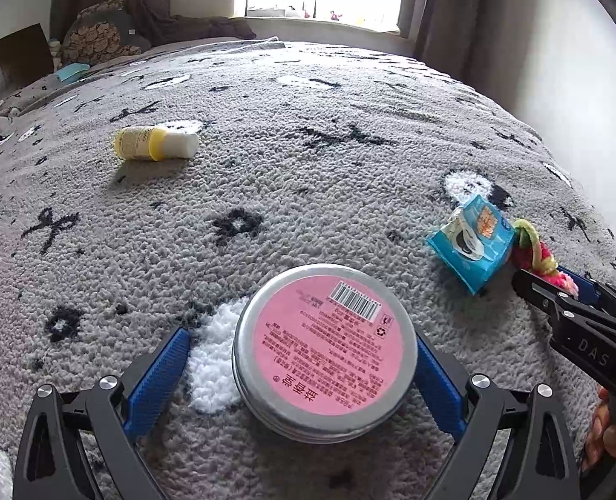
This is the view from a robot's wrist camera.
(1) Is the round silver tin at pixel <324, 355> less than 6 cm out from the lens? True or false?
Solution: false
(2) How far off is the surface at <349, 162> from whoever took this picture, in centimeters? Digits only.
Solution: 20.1
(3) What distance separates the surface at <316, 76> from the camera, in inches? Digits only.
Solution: 14.6
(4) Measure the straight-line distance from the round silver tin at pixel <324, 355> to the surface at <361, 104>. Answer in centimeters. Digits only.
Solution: 31.3
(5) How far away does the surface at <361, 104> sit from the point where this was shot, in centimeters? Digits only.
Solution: 29.4
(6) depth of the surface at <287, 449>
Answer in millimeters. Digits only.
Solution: 78
